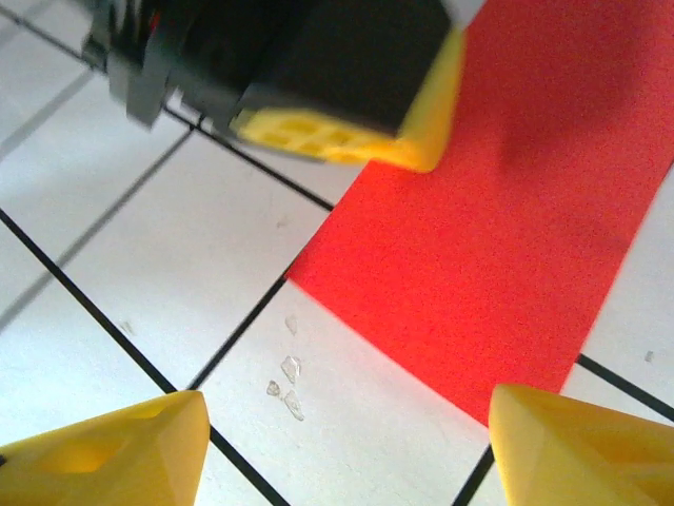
From this vantage point, how far off is pixel [392, 425]?
144 mm
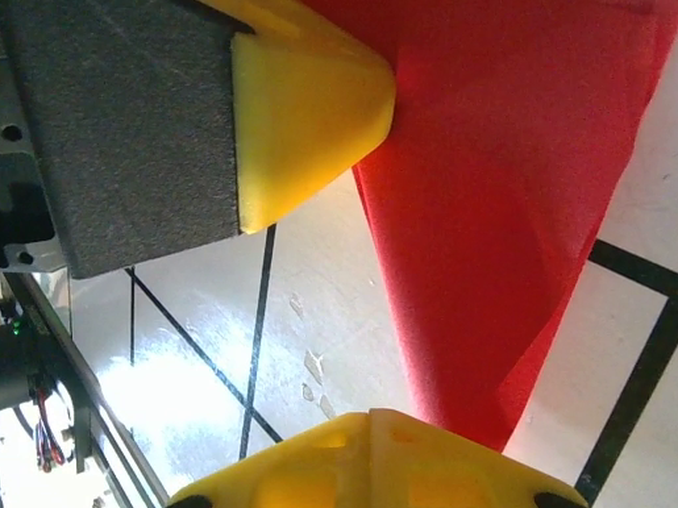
From this vantage point, how far off is pixel [465, 477]?
69 mm
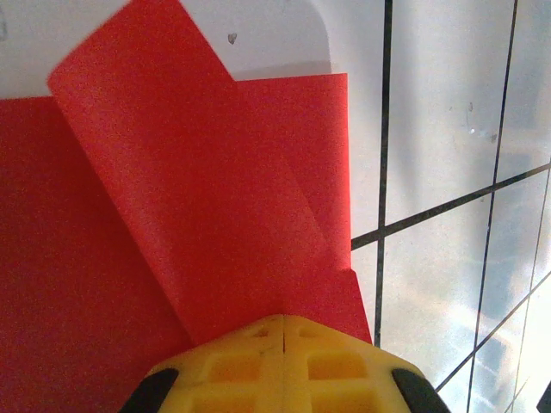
From this vantage point, how far off is pixel [446, 17]?
121 mm
